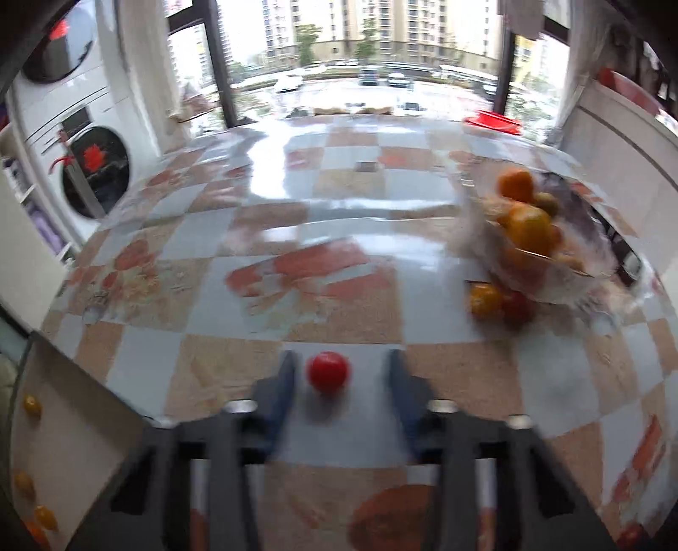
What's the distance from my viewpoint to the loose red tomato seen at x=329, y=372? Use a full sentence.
Judging by eye, the loose red tomato seen at x=329, y=372 is 11.1 centimeters from the camera.

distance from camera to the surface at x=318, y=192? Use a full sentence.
The surface at x=318, y=192 appears at a camera distance of 22.1 centimeters.

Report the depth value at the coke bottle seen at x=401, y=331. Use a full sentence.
No coke bottle in view, so I can't say.

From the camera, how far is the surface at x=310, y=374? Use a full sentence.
The picture puts the surface at x=310, y=374 at a depth of 11.3 centimeters.

